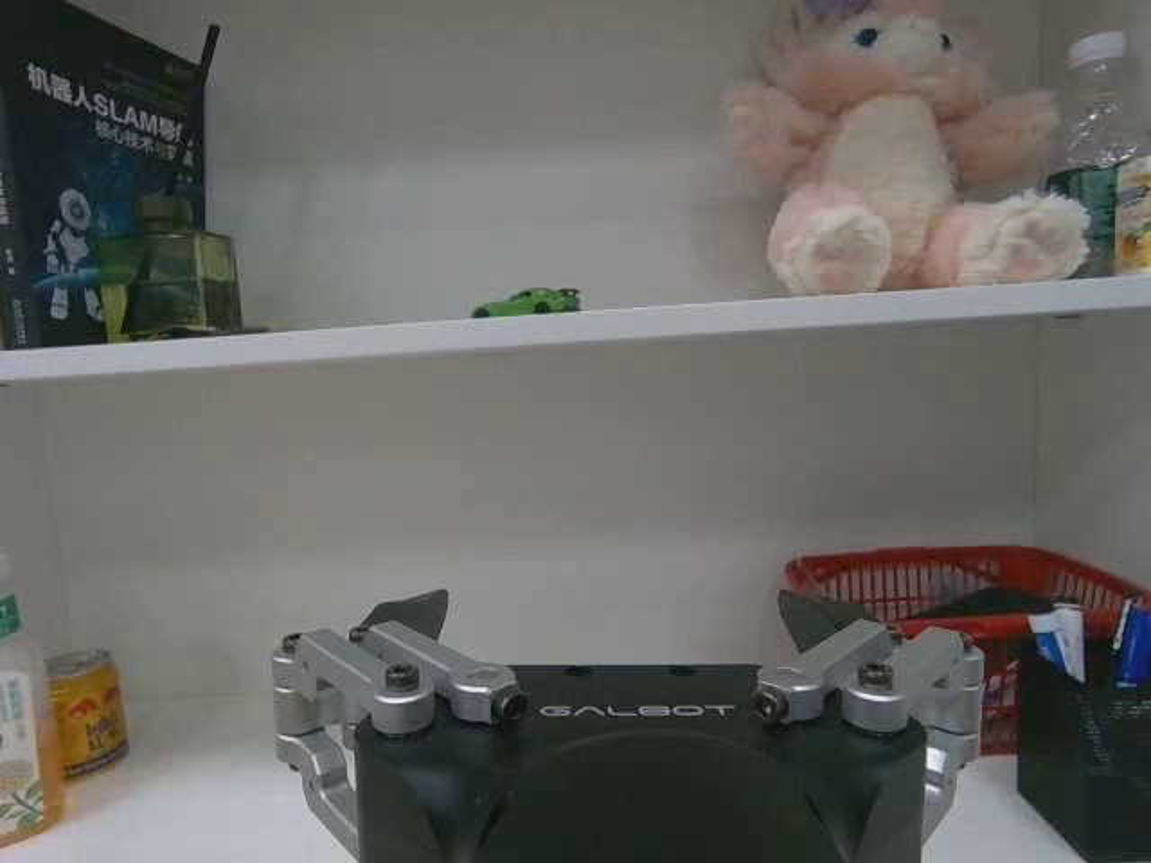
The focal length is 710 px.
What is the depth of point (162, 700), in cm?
71.5
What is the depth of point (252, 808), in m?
0.532
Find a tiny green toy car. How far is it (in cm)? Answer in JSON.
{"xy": [542, 301], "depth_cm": 50.2}
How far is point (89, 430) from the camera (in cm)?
69.0
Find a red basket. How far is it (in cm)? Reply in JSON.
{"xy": [901, 583], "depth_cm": 67.1}
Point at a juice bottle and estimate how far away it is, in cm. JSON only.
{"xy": [29, 745], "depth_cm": 50.3}
